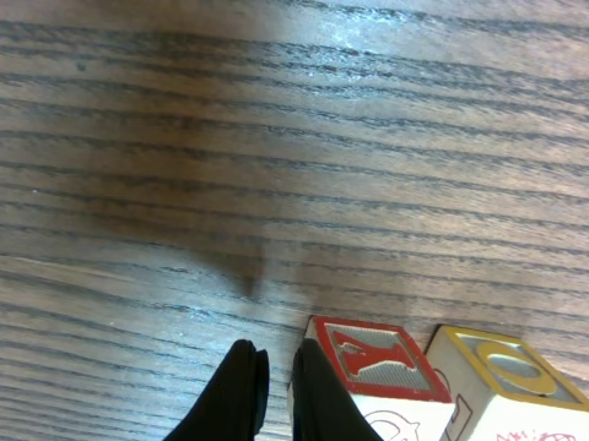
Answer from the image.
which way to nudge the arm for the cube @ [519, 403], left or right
right
